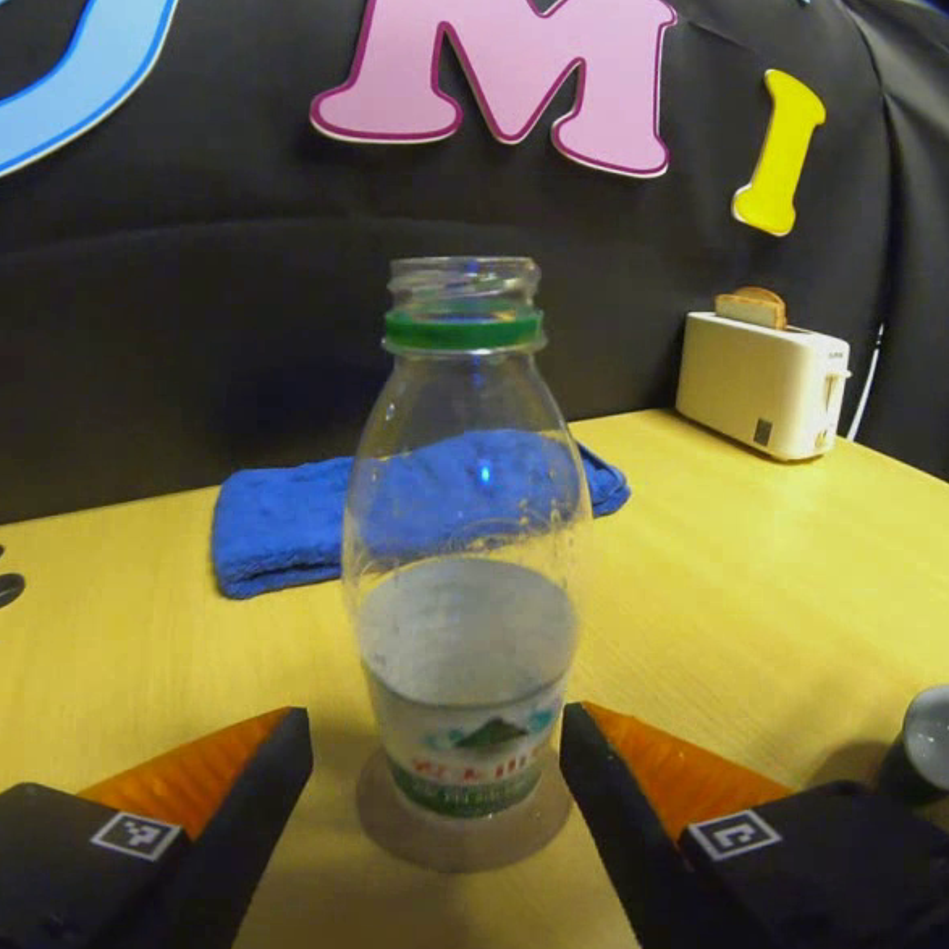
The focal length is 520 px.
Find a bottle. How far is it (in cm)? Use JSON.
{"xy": [471, 485], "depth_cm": 10.1}
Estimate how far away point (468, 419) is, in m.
0.100
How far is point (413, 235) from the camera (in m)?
0.408
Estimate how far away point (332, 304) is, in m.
0.414
